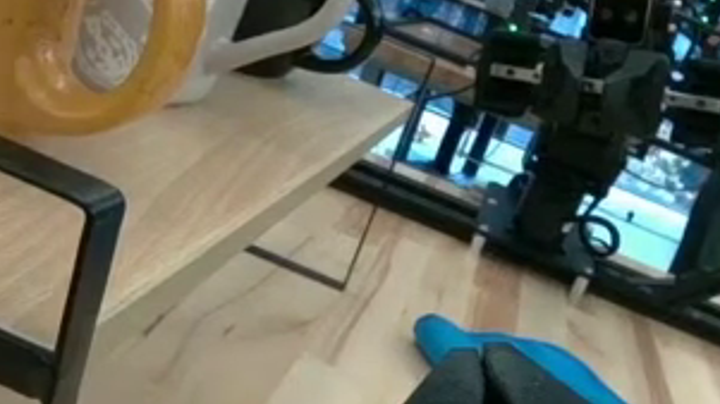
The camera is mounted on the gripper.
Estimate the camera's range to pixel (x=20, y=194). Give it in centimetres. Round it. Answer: 20
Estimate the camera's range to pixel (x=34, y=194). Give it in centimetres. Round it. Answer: 20
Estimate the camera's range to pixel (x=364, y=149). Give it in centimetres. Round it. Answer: 38
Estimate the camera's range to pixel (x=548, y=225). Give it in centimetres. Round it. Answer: 75
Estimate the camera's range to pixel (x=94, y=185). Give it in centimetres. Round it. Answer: 14
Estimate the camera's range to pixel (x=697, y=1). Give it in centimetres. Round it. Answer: 61
